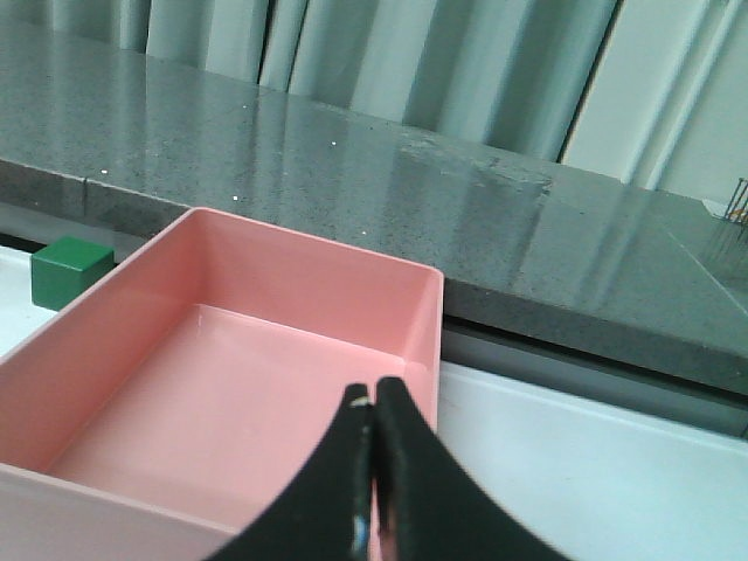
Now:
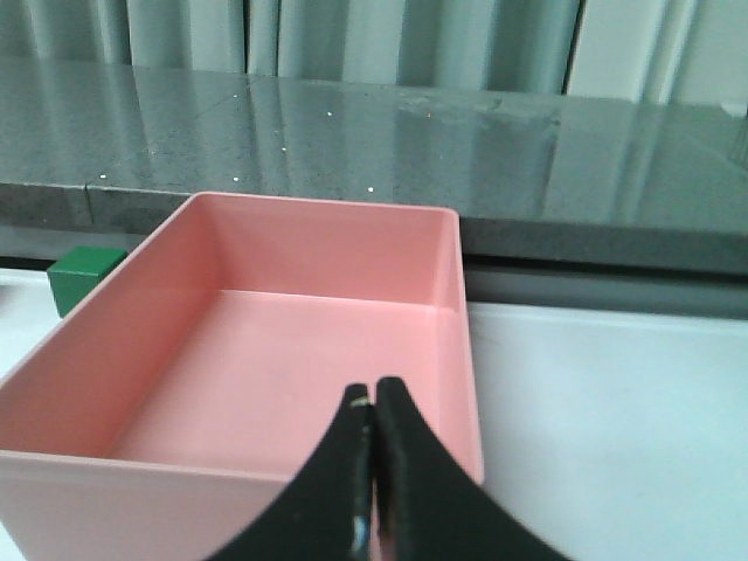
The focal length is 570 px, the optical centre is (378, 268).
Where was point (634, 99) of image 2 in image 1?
[623, 181]
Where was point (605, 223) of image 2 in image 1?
[579, 309]
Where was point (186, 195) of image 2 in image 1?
[184, 207]
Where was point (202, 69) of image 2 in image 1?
[215, 72]
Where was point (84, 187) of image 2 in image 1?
[84, 180]
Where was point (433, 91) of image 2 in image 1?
[435, 137]
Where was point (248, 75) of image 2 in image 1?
[259, 86]
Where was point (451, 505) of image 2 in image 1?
on the gripper
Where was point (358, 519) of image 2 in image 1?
on the gripper
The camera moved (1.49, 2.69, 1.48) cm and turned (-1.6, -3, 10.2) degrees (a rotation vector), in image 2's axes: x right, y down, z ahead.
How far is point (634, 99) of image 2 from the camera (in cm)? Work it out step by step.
Match in image 1: (623, 181)
Lens distortion: small
With the camera's turn undone = (623, 181) rotated by (1.6, 3, -10.2) degrees = (639, 116)
Disparity in y = 116 − 99 = 17 px
Pixels from centre = 116 − 268 = -152 px
Depth = (focal length × move down − pixels from centre × move ahead) ÷ disparity = (570 × 2.69 − (-152) × 1.48) ÷ 17 = (1533.3 − (-224.96)) ÷ 17 = 1758.26 ÷ 17 = 103.4 cm
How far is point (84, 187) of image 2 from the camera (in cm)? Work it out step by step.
Match in image 1: (84, 180)
Lens distortion: small
With the camera's turn undone = (84, 180) rotated by (1.6, 3, -10.2) degrees = (108, 216)
Disparity in y = 216 − 187 = 29 px
Pixels from centre = 216 − 268 = -52 px
Depth = (focal length × move down − pixels from centre × move ahead) ÷ disparity = (570 × 2.69 − (-52) × 1.48) ÷ 29 = (1533.3 − (-76.96)) ÷ 29 = 1610.26 ÷ 29 = 55.5 cm
